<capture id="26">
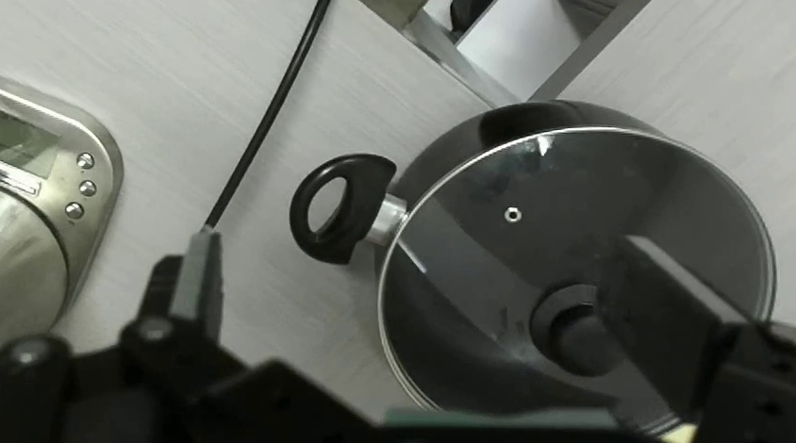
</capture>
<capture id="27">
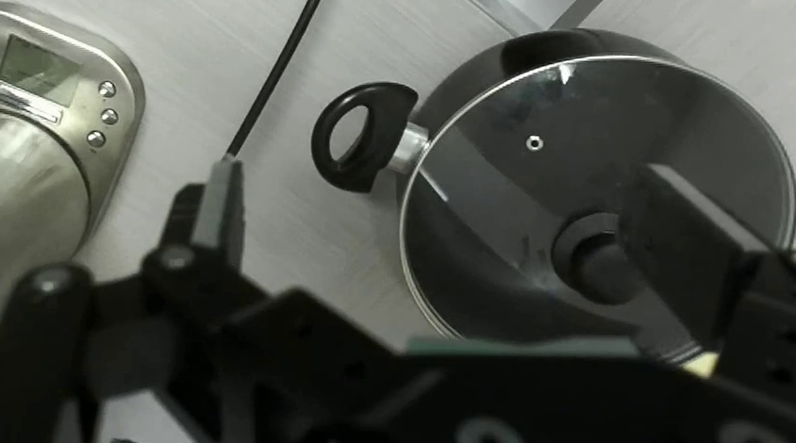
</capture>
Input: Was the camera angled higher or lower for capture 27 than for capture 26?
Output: lower
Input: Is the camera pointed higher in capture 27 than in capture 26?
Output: no
